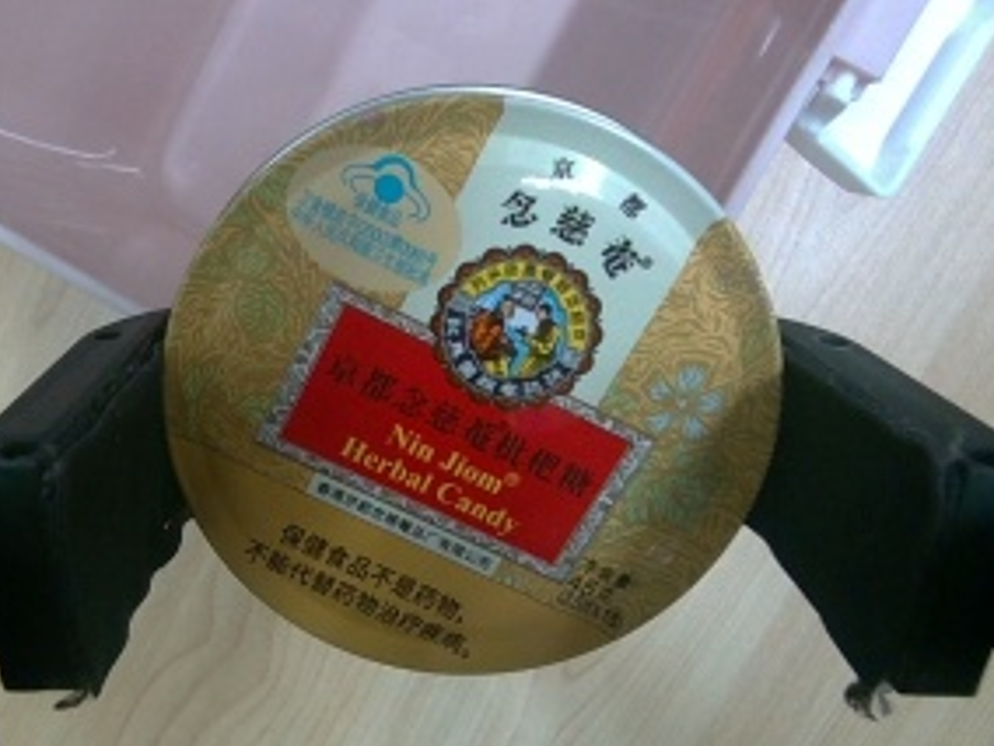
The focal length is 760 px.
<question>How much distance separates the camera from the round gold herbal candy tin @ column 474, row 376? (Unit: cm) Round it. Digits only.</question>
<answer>8</answer>
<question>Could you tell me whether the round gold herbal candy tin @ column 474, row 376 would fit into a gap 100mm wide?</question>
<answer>Yes</answer>
